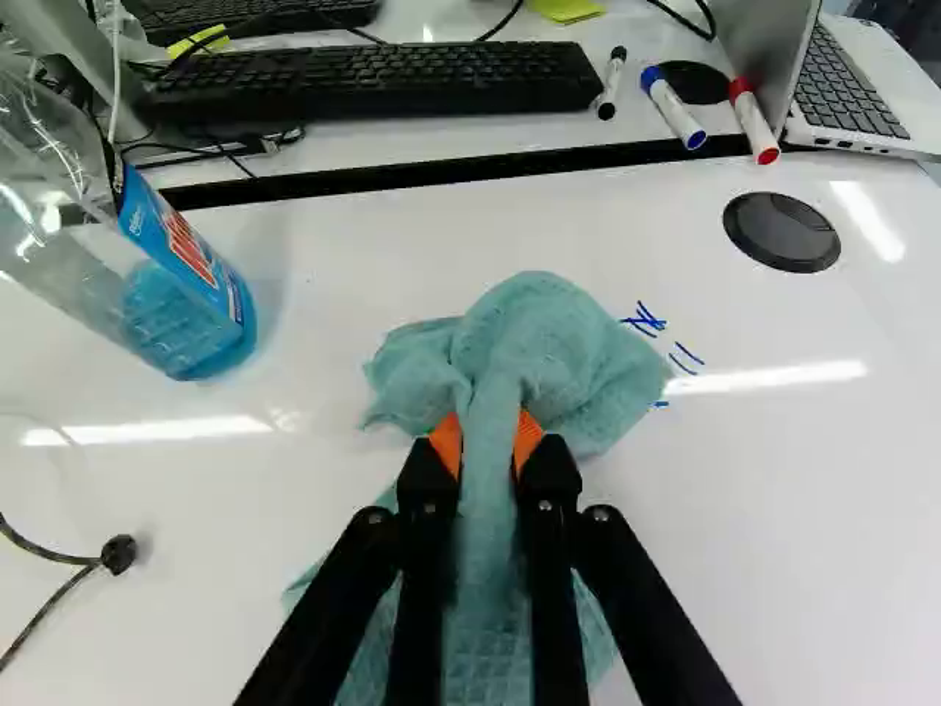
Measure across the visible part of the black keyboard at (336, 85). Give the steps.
Physical span ≈ 44.0 cm
Endpoints: (138, 98), (594, 69)
Span in the image = sqrt((594 - 138)^2 + (98 - 69)^2) = 457 px
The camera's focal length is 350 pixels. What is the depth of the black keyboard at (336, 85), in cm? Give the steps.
Depth = focal length * physical span / span in the image = 350 * 44.0 / 457 = 33.7 cm
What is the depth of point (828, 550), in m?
0.18
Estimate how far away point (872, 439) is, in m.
0.20
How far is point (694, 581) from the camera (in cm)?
17.5
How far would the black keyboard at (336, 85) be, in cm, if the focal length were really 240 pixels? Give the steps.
Depth = focal length * physical span / span in the image = 240 * 44.0 / 457 = 23.1 cm
